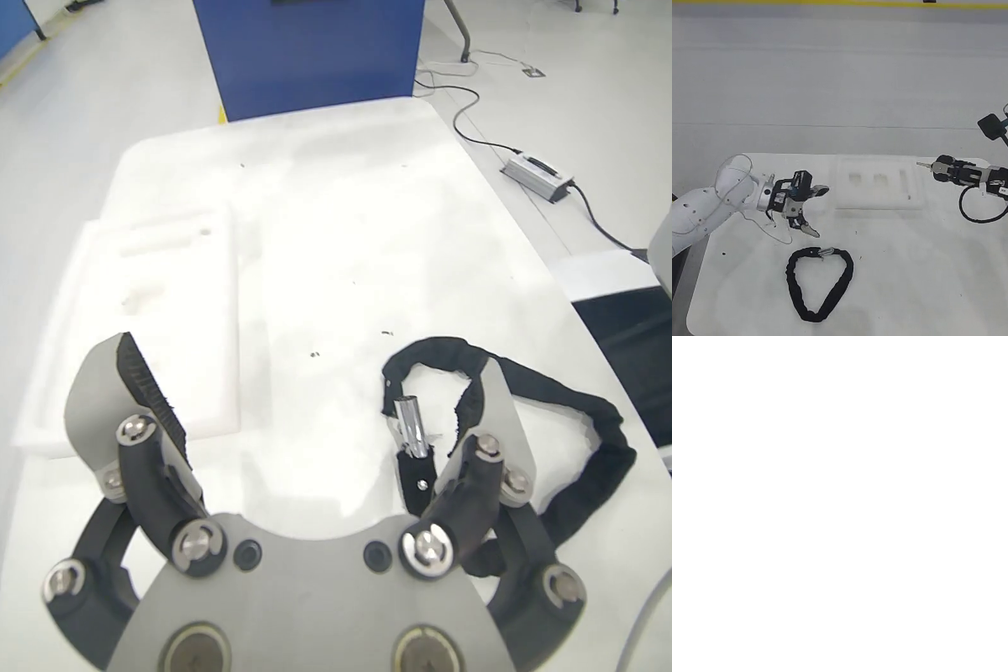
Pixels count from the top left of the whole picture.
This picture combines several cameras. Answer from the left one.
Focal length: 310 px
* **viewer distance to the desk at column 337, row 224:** 42.6 cm
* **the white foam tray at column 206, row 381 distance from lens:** 26.9 cm
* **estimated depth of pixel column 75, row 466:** 25.9 cm
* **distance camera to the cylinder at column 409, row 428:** 24.9 cm
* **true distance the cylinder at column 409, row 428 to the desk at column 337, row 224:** 29.6 cm
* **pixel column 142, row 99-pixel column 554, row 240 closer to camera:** pixel column 554, row 240
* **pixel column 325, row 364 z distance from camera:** 31.5 cm
